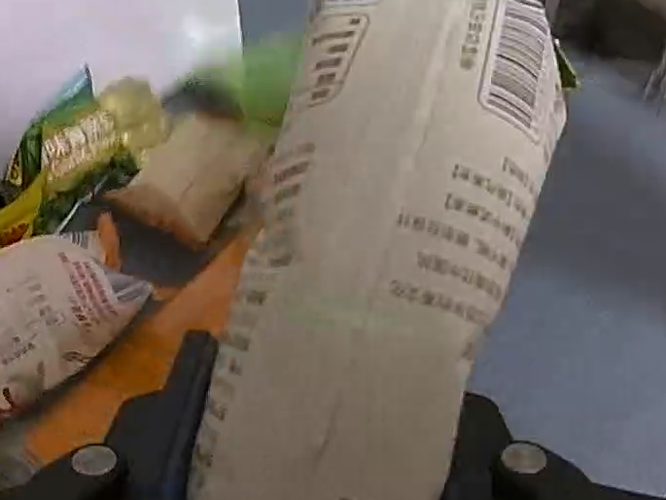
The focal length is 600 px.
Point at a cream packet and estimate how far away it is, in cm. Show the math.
Pixel: (379, 277)
Opposite edges: (224, 332), (460, 403)
Apparent size = sqrt((460 - 224)**2 + (403 - 332)**2) = 246 px
True size ~ 3.5 cm
Depth = focal length * true size / apparent size = 600 * 3.5 / 246 = 8.5 cm
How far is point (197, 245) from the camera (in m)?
0.240
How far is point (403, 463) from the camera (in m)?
0.072
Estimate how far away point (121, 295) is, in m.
0.174
